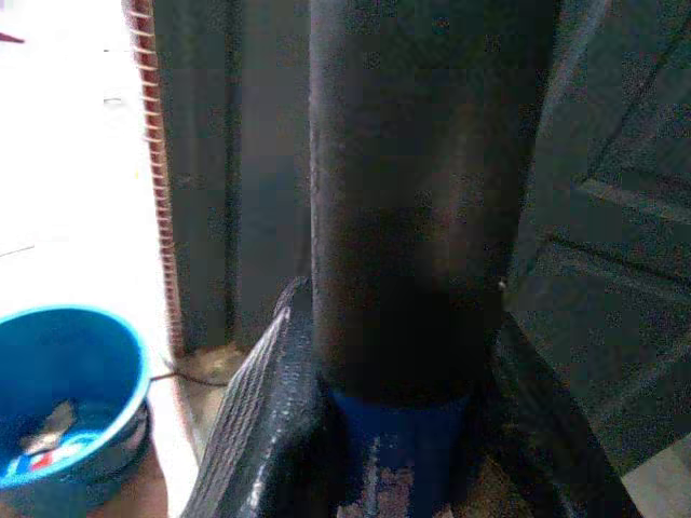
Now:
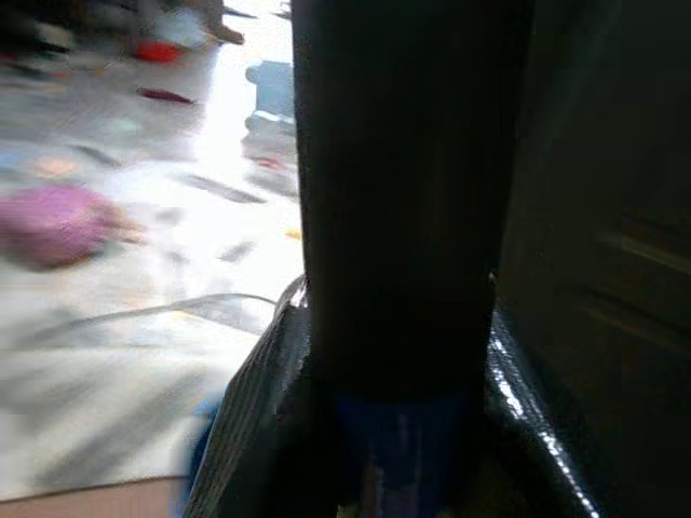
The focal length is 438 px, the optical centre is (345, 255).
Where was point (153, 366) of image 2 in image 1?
out of view
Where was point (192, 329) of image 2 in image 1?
[7, 279]
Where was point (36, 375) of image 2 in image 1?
out of view
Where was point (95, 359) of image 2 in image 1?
out of view
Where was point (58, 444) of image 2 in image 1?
out of view
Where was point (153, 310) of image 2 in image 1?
out of view
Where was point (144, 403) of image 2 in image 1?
out of view
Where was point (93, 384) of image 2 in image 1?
out of view
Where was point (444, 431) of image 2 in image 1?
on the gripper
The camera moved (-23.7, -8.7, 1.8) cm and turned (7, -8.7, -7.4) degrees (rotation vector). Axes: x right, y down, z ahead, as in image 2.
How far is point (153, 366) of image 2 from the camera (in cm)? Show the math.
Match in image 1: out of view, so can't triangulate
Depth by eye ≈ 93.1 cm
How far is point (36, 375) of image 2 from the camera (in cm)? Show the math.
Match in image 1: out of view, so can't triangulate
Depth by eye ≈ 87.2 cm
